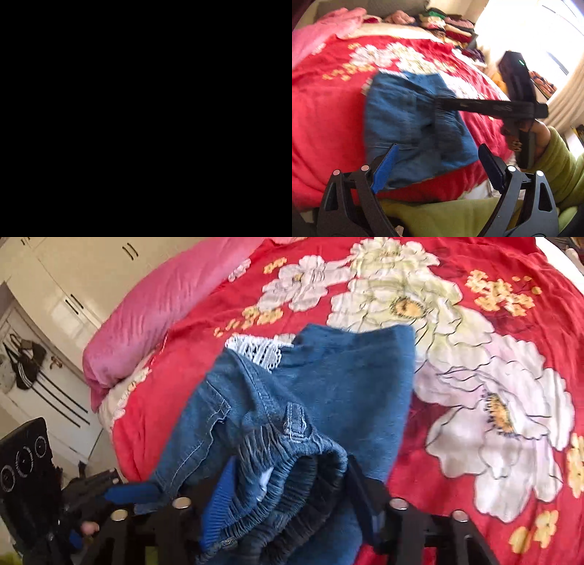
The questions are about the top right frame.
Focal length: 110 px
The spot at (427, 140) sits 16.3 cm from the camera.
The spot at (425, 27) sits 132.9 cm from the camera.
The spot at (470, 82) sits 38.3 cm from the camera.
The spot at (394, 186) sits 10.6 cm from the camera.
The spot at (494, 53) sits 143.6 cm from the camera.
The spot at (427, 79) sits 25.2 cm from the camera.
